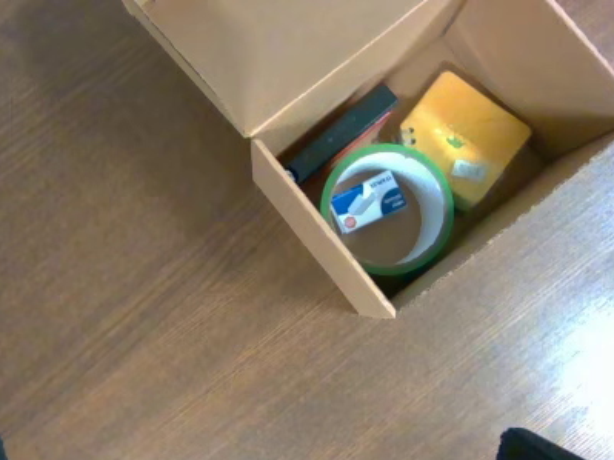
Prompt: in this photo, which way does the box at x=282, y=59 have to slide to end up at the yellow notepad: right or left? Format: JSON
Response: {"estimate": "right"}

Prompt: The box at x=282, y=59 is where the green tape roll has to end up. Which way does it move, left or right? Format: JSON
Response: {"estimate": "left"}

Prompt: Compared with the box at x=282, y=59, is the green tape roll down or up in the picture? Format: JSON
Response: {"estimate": "down"}

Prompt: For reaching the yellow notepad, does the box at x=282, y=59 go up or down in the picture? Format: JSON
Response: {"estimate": "down"}

